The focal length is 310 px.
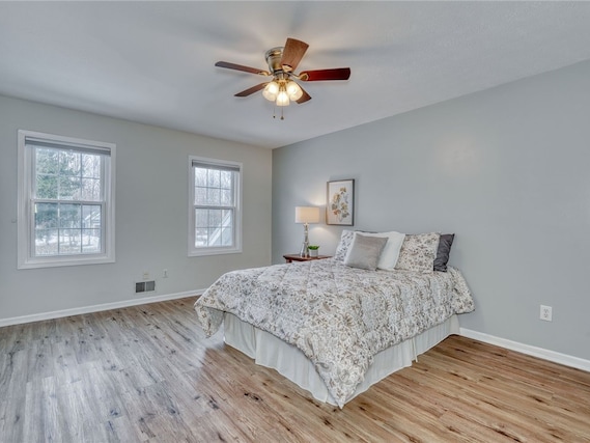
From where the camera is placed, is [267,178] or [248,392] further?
[267,178]

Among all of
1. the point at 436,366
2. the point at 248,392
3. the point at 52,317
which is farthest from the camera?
the point at 52,317

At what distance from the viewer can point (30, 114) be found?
3473mm

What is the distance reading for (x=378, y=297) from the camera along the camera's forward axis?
2.34m

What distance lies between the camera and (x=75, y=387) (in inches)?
86.6

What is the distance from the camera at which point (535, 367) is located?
255cm

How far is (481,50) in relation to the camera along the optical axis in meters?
2.38

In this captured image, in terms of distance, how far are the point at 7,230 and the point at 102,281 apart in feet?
3.65

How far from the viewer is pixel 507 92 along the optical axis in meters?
2.93

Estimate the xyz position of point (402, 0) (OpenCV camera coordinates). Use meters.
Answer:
(0.64, -1.31, 1.85)

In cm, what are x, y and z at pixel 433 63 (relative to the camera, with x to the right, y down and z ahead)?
(115, -130, 257)

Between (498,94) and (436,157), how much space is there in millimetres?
786

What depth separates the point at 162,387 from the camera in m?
2.22

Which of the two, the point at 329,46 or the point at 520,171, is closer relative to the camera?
the point at 329,46

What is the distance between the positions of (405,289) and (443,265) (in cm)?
83

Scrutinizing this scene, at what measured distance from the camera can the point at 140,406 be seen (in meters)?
2.00

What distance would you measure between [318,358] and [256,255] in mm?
3735

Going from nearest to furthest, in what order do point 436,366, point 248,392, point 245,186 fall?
point 248,392 → point 436,366 → point 245,186

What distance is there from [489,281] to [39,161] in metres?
5.07

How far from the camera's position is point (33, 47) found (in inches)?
92.8

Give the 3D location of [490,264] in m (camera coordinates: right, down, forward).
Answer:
(1.91, 0.42, 3.04)

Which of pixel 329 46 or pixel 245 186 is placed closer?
pixel 329 46

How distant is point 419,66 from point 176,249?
3.85 m
